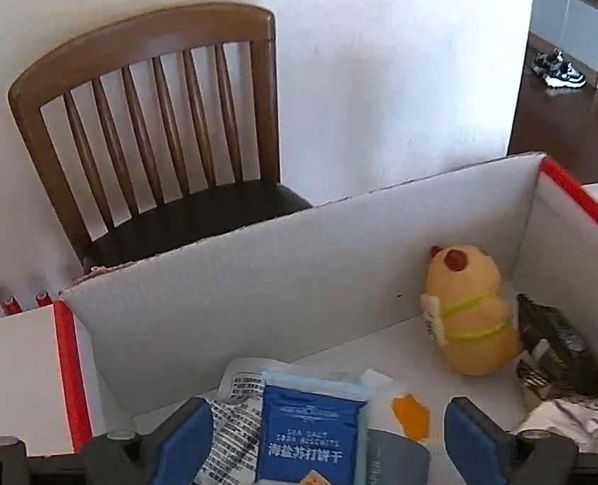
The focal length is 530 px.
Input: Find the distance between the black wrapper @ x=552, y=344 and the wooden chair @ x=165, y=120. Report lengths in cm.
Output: about 79.9 cm
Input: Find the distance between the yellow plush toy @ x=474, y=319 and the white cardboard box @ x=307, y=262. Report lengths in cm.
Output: about 9.5 cm
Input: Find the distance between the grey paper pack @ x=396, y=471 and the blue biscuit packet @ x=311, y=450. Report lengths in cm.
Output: about 4.7 cm
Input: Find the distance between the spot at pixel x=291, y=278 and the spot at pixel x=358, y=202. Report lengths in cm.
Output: about 5.2 cm
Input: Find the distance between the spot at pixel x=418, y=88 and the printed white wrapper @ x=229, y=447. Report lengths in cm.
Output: about 100.1 cm
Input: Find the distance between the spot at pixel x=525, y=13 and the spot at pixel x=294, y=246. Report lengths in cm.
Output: about 105.6 cm
